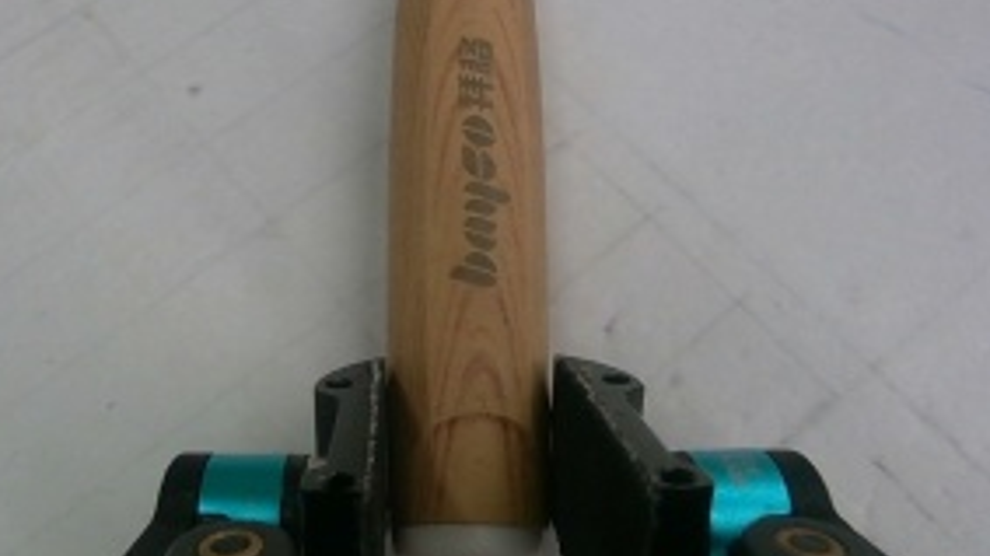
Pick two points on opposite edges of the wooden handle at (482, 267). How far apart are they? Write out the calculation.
Physical span ≈ 1.9 cm
Edge pixels: (393, 267), (543, 267)
Span in the image = 543 - 393 = 150 px
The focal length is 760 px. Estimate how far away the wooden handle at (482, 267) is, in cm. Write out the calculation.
Depth = focal length · physical span / span in the image = 760 · 1.9 / 150 = 9.6 cm
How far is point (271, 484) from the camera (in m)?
0.074
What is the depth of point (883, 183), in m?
0.126
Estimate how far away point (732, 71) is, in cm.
13.3
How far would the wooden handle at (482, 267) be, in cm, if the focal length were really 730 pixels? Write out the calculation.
Depth = focal length · physical span / span in the image = 730 · 1.9 / 150 = 9.2 cm
